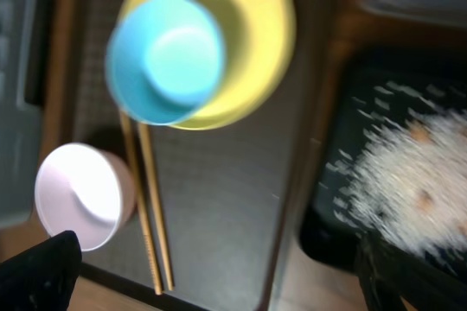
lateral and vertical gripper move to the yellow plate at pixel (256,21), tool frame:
Right by 40 millimeters; up by 76 millimeters.
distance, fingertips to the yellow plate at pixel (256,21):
253 millimeters.
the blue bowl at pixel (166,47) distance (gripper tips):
267 millimeters.
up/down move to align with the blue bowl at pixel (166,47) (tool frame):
Up by 50 millimeters.
